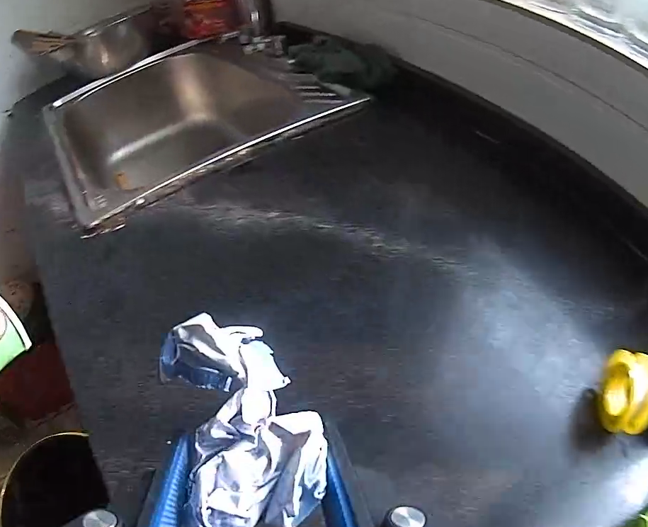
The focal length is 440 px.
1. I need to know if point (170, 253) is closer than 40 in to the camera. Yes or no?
yes
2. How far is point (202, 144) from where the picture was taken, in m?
about 0.816 m
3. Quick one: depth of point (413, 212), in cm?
about 40.7 cm
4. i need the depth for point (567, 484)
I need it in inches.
about 9.2 in
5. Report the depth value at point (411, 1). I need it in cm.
about 48.6 cm
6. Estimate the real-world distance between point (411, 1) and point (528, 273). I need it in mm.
about 375 mm
